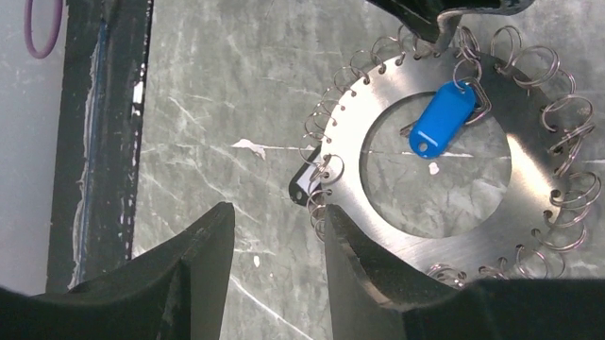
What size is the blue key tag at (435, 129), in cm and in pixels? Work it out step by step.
Actual size ≈ 4.9 cm
Opposite edges: (418, 155), (466, 84)
Size in pixels = sqrt((466 - 418)^2 + (155 - 84)^2) = 86 px
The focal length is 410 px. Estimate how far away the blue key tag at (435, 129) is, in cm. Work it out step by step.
Distance from the camera = focal length * actual size / size in pixels = 410 * 4.9 / 86 = 23.4 cm
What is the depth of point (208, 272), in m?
0.104
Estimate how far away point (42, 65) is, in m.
0.447
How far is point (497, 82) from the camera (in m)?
0.229
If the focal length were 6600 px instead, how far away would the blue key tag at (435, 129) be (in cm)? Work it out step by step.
Distance from the camera = focal length * actual size / size in pixels = 6600 * 4.9 / 86 = 376.0 cm
